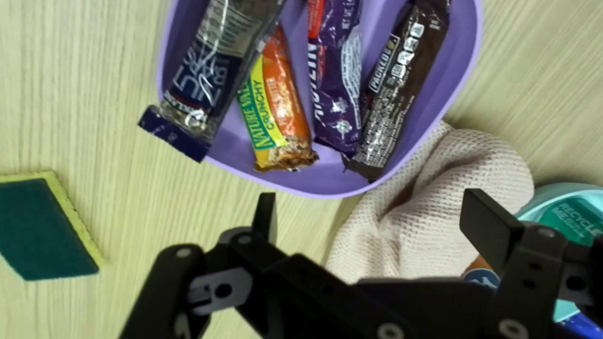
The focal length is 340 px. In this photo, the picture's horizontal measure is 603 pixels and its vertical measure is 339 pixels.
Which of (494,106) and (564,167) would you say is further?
(564,167)

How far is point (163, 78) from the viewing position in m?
0.212

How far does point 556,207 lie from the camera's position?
0.315m

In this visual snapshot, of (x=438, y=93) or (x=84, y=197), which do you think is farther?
(x=84, y=197)

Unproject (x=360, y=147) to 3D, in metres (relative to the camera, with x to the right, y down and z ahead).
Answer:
(0.040, -0.013, 0.248)

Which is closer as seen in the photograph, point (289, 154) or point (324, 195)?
point (289, 154)

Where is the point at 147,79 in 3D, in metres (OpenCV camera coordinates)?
(-0.111, -0.060, 0.242)

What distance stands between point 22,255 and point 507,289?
1.210 feet

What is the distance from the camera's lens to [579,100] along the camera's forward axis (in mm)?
274

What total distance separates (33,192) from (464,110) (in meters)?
0.343

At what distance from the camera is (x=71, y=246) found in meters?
0.299

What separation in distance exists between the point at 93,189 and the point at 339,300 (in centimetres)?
28.1

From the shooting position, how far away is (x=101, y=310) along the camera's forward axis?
0.377m

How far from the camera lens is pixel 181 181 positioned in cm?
29.1

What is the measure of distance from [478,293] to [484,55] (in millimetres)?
214

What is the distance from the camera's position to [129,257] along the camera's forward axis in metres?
0.336

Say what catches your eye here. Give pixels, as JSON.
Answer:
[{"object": "navy bar", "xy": [212, 70]}]

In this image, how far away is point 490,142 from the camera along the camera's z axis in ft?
0.807
